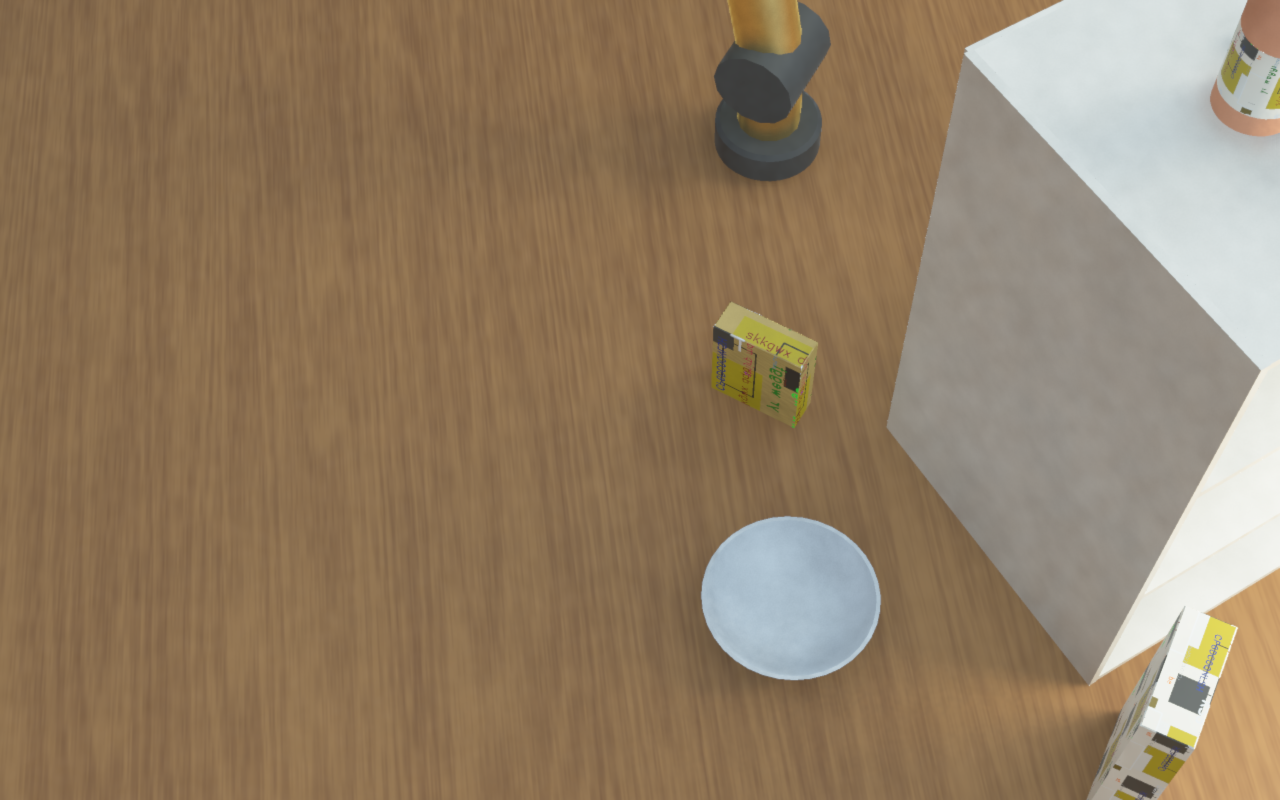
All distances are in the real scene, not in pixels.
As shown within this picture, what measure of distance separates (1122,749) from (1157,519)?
0.158 meters

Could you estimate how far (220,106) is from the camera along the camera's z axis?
5.196 ft

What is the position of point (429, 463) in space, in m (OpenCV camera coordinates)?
(-0.170, 0.051, 1.382)

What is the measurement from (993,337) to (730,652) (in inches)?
11.93

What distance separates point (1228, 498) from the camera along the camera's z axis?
1.183m

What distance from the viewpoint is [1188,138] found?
98.1 centimetres

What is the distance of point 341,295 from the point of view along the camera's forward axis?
4.823 ft

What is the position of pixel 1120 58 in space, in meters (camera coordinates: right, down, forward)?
(0.285, -0.202, 1.014)

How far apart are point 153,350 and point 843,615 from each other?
0.619 metres

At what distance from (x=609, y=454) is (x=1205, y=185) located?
567 mm

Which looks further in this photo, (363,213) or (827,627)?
(363,213)

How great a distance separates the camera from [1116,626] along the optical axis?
118.7 centimetres

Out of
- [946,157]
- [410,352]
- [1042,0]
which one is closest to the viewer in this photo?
[946,157]

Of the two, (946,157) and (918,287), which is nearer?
(946,157)

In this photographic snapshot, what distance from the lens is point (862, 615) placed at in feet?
4.215

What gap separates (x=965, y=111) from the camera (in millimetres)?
1047

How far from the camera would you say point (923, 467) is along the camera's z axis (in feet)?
4.470
